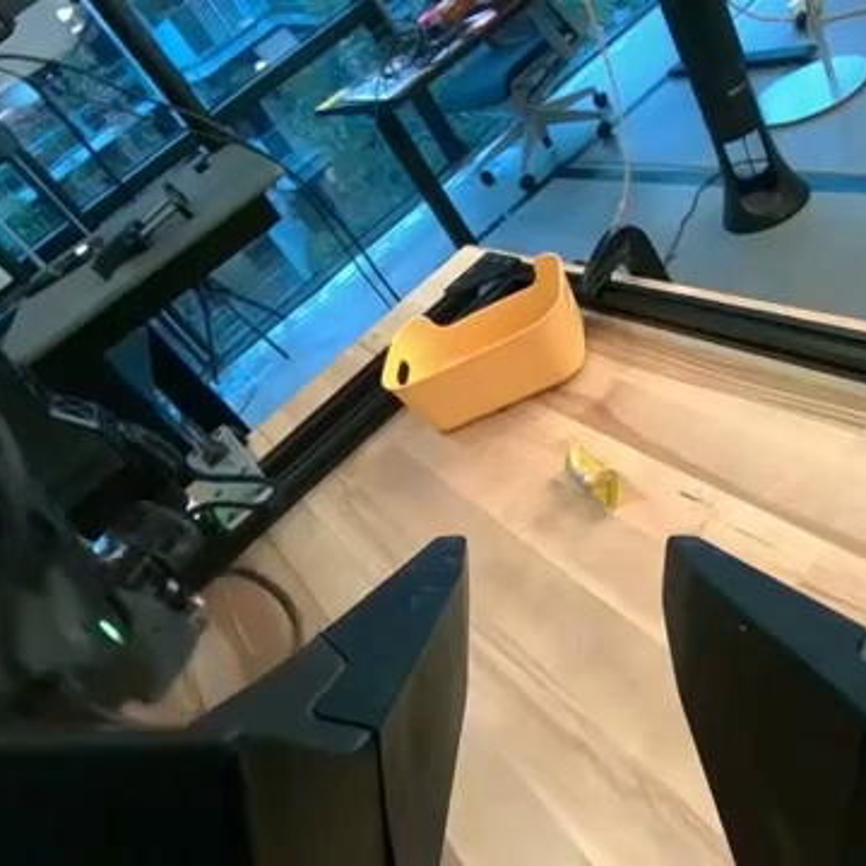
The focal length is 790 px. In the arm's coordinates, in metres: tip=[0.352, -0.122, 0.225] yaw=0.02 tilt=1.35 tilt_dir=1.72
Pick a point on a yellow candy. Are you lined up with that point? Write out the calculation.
Yellow candy: at (595, 477)
Going straight down, the gripper lands: below the picture
Error right in the picture ≈ -0.068 m
Error up in the picture ≈ 0.286 m
Picture right, in the arm's axes = (cos(yaw), sin(yaw)) = (cos(0.02), sin(0.02)) = (1.000, 0.020)
Picture up, in the arm's axes = (-sin(yaw), cos(yaw)) = (-0.020, 1.000)
Move = error right · picture right + error up · picture up = -0.068 · (1.000, 0.020) + 0.286 · (-0.020, 1.000) = (-0.074, 0.285) m
New position = tip + move = (0.352, -0.122) + (-0.074, 0.285) = (0.278, 0.163) m
Length of the move = √((-0.074)² + 0.285²) = 0.294 m
Lined up (within 0.02 m)? 0.294 ≥ 0.02, so no
